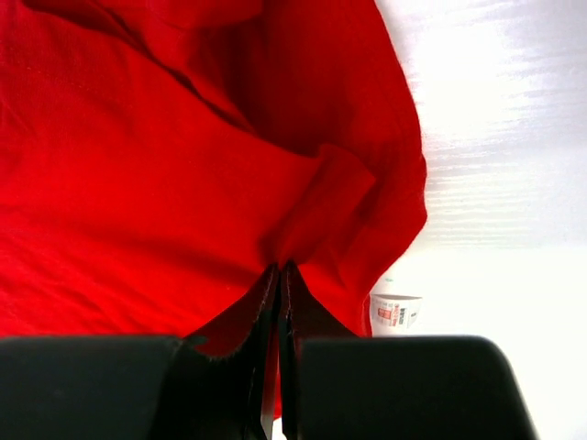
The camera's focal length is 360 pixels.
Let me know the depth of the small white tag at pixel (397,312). Its depth is about 8.3 inches.
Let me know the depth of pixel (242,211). Its depth is about 6.4 inches.
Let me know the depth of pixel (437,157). Its depth is about 5.8 inches.
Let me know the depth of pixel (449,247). Its depth is about 6.9 inches.
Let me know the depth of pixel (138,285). Its depth is about 7.9 inches.
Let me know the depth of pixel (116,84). Its depth is about 5.5 inches.
